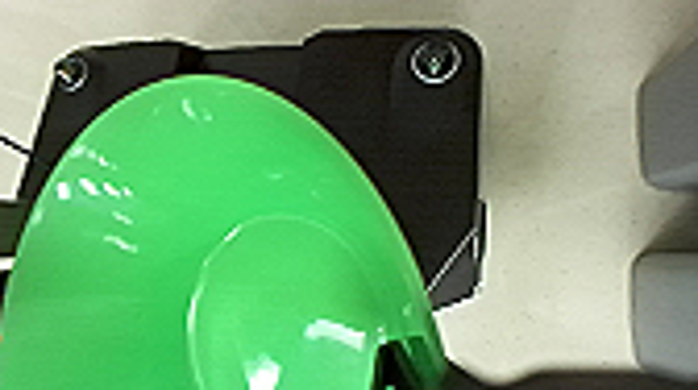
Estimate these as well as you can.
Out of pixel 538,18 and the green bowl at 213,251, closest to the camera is the green bowl at 213,251.
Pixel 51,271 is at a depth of 0.172m.
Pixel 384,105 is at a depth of 0.443m.
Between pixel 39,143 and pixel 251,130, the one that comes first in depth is pixel 251,130.
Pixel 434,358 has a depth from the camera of 0.107m.
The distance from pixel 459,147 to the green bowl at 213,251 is 0.308m.
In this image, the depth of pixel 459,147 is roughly 0.415m.
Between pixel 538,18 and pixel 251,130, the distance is 0.736m.
